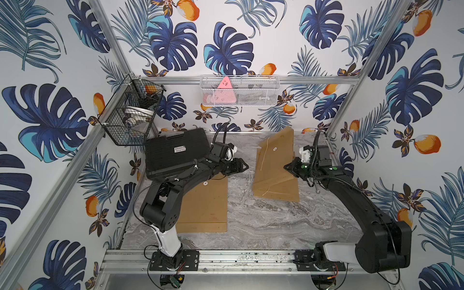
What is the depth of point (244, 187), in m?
0.985
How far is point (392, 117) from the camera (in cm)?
76.6
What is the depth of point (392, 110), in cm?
76.6
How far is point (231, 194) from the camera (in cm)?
95.8
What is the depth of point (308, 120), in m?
1.214
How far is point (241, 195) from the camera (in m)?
0.954
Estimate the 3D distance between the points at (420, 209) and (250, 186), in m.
0.669
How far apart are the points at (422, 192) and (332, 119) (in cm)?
65.5
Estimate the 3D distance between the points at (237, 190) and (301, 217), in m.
0.342
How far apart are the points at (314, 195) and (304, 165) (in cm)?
31.3
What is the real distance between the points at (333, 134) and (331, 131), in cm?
3.2
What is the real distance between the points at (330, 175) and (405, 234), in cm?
21.9
